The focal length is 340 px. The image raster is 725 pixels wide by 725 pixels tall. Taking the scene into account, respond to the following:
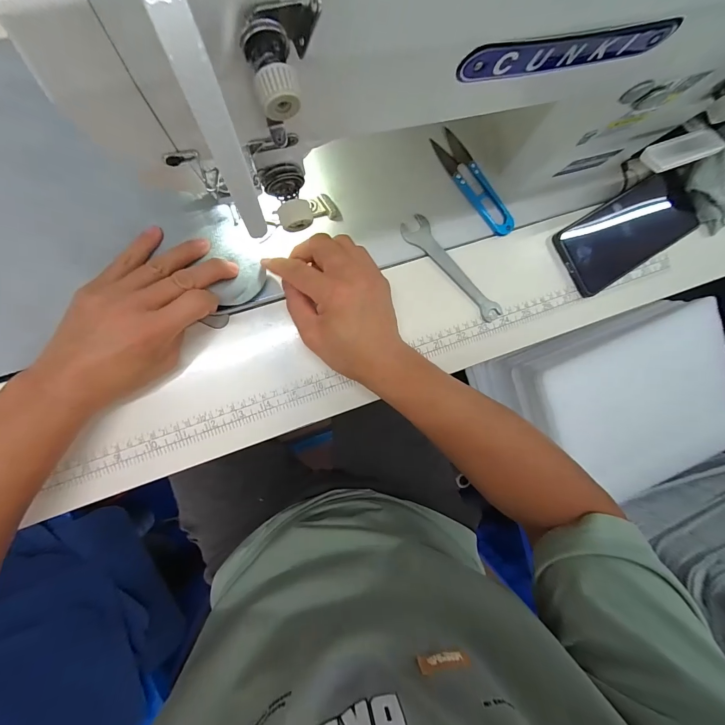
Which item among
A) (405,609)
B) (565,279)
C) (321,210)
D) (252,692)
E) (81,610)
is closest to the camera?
(252,692)

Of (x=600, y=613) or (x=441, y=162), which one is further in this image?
(x=441, y=162)

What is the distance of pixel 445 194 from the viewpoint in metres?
0.335

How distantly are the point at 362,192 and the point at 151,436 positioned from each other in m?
0.300

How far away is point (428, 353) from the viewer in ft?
1.116

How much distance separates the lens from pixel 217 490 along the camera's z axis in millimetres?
465

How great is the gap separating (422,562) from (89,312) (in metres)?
0.342

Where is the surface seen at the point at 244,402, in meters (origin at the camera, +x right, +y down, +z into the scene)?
(-0.109, 0.037, 0.310)

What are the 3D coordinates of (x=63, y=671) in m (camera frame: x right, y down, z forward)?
(-0.380, 0.393, 0.426)

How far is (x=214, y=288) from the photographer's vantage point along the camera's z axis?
0.287 metres

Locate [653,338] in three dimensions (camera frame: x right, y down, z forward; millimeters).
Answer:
(523, -44, 602)

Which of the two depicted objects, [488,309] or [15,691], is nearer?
[488,309]

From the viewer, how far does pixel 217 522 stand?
0.464 meters

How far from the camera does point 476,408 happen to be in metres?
0.301

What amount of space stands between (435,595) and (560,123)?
0.386 metres

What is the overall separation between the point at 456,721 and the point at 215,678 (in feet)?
0.541

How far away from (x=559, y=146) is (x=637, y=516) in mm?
502

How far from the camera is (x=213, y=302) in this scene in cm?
27.6

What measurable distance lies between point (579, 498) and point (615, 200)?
31.1 centimetres

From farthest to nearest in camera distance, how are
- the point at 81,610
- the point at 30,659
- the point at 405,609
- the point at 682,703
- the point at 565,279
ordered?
1. the point at 81,610
2. the point at 30,659
3. the point at 565,279
4. the point at 405,609
5. the point at 682,703

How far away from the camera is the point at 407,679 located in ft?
0.708

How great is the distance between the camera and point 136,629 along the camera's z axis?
50.4 cm

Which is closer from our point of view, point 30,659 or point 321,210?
point 321,210
